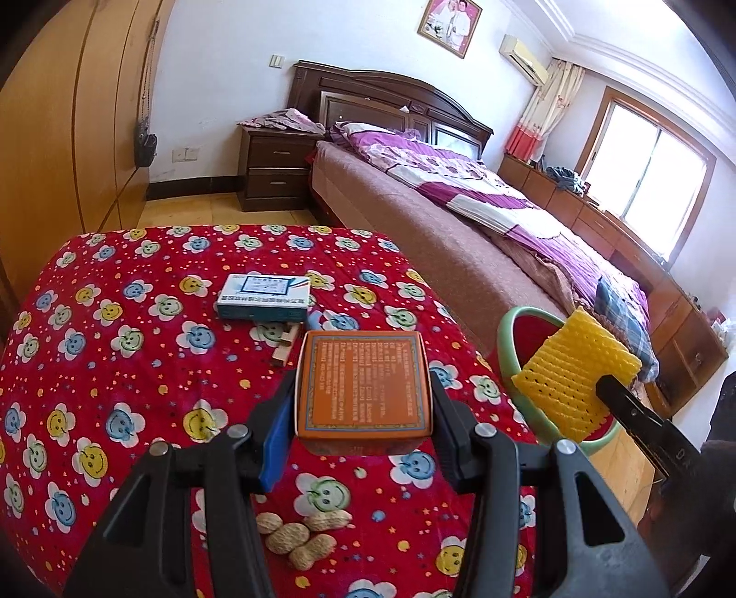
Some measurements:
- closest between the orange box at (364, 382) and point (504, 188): orange box at (364, 382)
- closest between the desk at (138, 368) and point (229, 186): desk at (138, 368)
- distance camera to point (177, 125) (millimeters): 1191
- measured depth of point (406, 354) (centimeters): 11
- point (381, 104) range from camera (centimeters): 170
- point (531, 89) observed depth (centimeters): 218
